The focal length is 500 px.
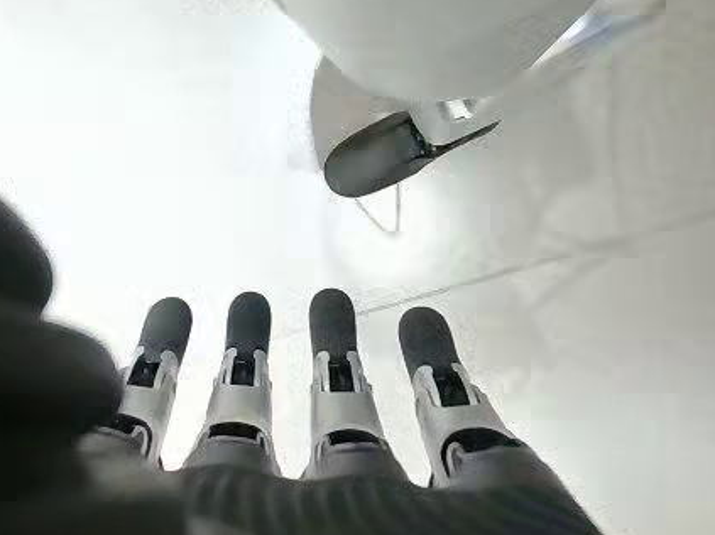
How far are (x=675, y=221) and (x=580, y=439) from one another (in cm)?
19.3

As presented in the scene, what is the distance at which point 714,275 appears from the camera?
446 mm

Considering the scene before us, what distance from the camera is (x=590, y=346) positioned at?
472mm

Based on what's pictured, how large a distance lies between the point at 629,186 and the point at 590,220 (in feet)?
0.111

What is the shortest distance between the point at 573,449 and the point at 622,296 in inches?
5.54

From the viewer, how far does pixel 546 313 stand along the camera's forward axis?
0.474 meters

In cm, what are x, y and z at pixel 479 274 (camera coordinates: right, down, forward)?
(10.4, 0.7, 48.1)

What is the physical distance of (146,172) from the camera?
516mm

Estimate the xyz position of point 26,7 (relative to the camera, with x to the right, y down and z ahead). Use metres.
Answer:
(-0.339, -0.272, 0.486)

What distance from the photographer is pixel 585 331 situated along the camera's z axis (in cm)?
47.1

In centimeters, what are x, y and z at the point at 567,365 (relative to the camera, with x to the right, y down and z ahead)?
(17.5, 8.6, 47.7)

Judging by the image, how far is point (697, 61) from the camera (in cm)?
41.3

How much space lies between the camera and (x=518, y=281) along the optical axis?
47.5 centimetres

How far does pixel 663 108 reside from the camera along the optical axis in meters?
0.426

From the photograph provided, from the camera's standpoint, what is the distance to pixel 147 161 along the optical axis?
20.20 inches

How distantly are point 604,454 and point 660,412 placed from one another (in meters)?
0.056
